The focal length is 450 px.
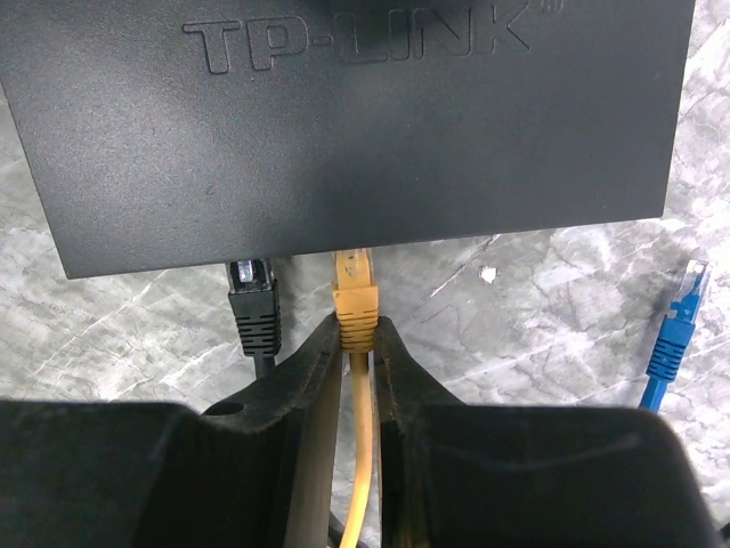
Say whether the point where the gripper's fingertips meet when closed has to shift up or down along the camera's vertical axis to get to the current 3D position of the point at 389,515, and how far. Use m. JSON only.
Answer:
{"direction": "down", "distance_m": 0.018}

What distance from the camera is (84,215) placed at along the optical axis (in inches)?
4.12

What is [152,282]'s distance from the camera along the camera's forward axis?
14.0cm

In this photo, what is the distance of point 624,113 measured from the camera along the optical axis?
111 millimetres

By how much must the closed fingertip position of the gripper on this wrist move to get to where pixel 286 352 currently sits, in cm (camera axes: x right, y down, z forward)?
(-2.4, 0.9, 0.3)

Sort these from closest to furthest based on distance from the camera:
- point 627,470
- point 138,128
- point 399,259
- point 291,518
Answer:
1. point 627,470
2. point 291,518
3. point 138,128
4. point 399,259

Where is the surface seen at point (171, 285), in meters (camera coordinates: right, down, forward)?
(-0.064, 0.004, 0.141)

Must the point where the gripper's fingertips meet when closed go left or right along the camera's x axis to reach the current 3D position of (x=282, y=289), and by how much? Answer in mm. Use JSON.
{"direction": "left", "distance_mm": 24}

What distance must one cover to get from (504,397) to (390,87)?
121 millimetres

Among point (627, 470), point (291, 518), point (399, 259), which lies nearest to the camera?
point (627, 470)

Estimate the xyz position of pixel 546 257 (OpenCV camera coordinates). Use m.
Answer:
(0.059, -0.005, 0.151)

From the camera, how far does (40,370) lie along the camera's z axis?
14.6 cm

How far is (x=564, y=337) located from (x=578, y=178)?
0.227 ft

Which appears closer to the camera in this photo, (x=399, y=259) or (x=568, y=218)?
(x=568, y=218)

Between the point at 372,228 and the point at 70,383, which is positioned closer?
the point at 372,228

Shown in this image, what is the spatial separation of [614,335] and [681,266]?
0.109ft

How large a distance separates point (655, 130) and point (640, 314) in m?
0.076

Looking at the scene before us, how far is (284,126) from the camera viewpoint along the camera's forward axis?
0.103 metres

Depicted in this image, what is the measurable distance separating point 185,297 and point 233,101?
69 mm

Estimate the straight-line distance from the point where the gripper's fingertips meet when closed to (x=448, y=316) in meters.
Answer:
0.032

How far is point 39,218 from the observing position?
5.12 inches

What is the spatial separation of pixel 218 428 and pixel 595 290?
0.149 meters

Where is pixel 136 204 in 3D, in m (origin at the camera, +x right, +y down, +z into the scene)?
(-0.056, -0.016, 0.105)

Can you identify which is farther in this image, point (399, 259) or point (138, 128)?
point (399, 259)

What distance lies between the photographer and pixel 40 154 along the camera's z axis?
0.326 ft

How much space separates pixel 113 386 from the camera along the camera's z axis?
0.495 feet

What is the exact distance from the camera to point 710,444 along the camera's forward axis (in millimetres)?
189
